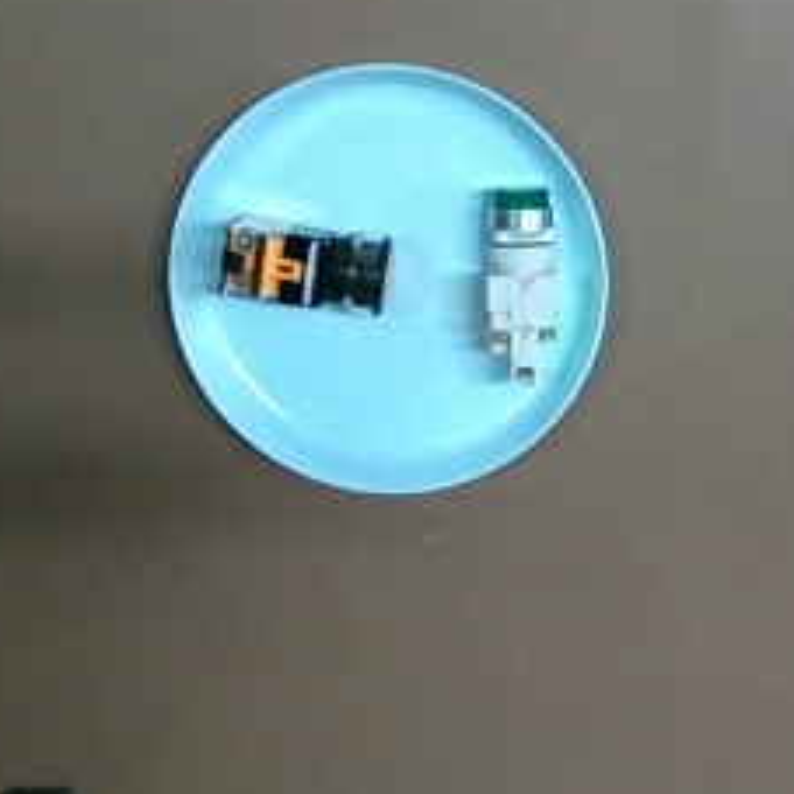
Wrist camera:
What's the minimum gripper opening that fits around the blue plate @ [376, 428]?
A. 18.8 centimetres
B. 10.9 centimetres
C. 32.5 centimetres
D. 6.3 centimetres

A.

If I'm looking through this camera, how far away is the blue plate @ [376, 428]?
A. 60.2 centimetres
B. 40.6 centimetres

A.

